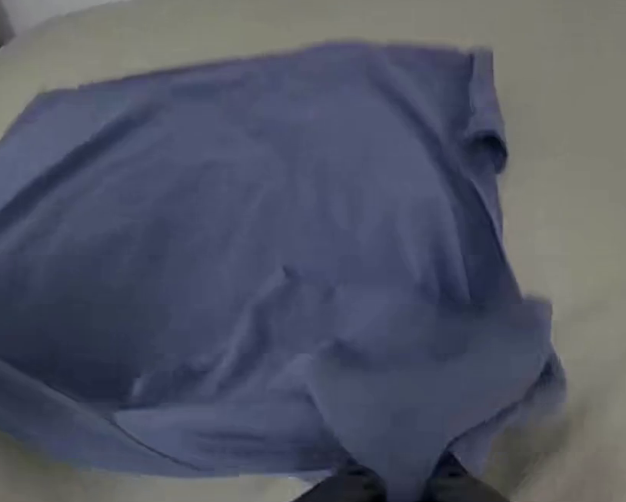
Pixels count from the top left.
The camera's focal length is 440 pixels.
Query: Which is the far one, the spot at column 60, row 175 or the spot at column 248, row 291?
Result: The spot at column 60, row 175, it's more distant.
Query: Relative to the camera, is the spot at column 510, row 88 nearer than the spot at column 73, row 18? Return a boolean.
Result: True
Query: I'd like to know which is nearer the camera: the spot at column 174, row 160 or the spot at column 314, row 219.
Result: The spot at column 314, row 219.
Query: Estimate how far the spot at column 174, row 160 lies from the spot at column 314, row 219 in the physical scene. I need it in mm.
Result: ~135 millimeters
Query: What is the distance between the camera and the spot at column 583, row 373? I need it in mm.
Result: Roughly 188 millimeters.
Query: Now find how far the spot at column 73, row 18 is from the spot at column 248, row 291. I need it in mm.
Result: I'd say 1287 millimeters.
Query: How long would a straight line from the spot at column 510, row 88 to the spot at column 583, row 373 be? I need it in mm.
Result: About 285 millimeters, straight-line.
